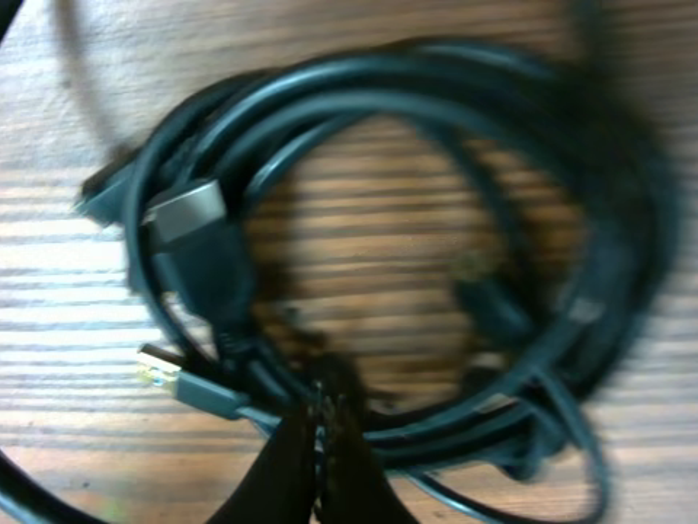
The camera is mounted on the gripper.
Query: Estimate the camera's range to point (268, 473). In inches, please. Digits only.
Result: 2.5
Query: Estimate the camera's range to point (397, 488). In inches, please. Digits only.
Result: 7.3
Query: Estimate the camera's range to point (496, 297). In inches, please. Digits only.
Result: 5.3
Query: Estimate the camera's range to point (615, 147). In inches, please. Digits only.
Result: 4.5
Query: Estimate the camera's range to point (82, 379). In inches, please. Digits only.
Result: 6.3
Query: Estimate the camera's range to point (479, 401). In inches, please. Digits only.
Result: 5.1
